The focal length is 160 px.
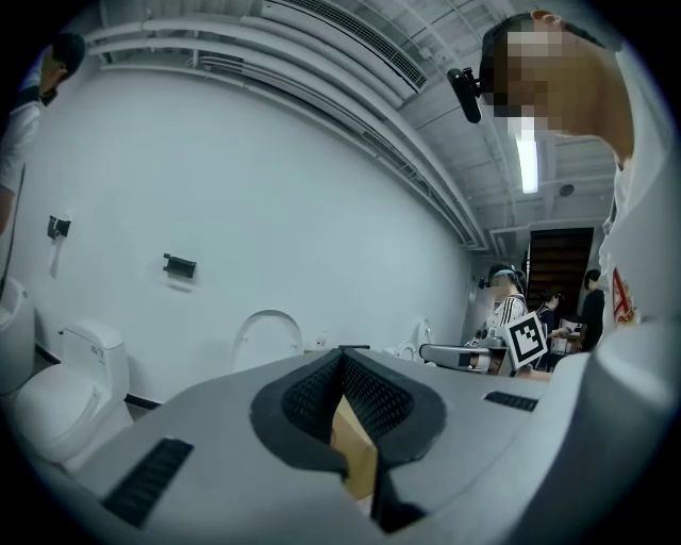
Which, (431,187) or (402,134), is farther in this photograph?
(431,187)

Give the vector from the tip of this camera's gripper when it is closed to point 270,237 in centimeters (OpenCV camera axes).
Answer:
(-44.6, -27.0, 85.2)

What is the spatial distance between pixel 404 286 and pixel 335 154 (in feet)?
4.78

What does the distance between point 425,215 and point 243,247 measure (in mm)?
2130

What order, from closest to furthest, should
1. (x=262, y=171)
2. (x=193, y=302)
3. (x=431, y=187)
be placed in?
(x=193, y=302)
(x=262, y=171)
(x=431, y=187)

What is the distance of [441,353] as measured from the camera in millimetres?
213

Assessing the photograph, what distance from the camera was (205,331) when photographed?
0.75 m

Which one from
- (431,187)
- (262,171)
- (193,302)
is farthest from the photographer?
(431,187)

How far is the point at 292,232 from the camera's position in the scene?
1.03 meters

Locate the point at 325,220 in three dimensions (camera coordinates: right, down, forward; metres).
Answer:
(-0.110, -0.382, 1.164)

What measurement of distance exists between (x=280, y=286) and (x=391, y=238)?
1132 millimetres

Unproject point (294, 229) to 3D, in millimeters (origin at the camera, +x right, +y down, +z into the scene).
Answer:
(-308, -288, 1043)

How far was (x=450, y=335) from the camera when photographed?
7.872 ft

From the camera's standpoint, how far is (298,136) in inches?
40.94

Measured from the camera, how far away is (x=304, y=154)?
1074 mm

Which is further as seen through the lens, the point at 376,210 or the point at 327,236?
the point at 376,210

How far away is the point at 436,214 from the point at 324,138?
1.93m

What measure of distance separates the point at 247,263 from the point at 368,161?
4.830 ft

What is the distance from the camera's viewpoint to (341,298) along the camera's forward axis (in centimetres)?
122.3

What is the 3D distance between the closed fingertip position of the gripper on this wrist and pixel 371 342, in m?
1.43

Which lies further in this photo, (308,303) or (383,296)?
(383,296)

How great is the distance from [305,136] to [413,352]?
2093mm

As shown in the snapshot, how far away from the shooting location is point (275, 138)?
945 mm

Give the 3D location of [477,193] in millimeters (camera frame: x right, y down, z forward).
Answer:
(2008, -1153, 1780)

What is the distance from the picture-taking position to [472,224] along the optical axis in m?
1.97

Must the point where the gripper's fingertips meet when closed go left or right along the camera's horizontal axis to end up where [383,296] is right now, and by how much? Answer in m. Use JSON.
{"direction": "right", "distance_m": 0.403}

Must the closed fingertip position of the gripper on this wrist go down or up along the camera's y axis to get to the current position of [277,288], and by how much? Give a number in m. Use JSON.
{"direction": "down", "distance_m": 0.056}
